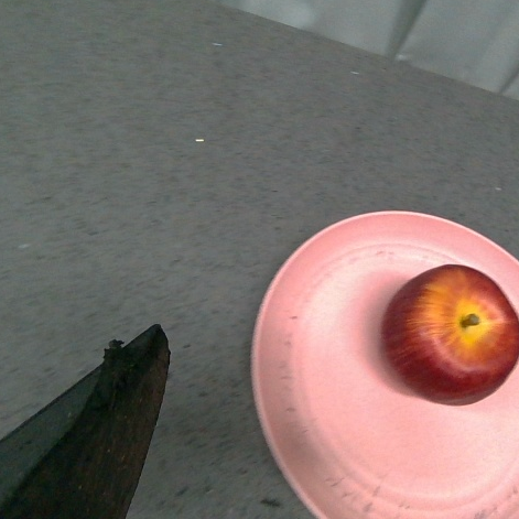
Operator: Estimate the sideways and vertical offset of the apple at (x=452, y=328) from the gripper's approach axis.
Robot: Right: 69 mm; down: 82 mm.
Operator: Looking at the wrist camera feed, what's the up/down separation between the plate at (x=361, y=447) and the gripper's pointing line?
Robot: Down: 162 mm.
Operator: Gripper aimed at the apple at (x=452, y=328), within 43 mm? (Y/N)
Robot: N.
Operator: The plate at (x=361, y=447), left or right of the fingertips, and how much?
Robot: Right: 24 mm.
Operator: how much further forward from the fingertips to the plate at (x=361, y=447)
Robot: 94 mm.
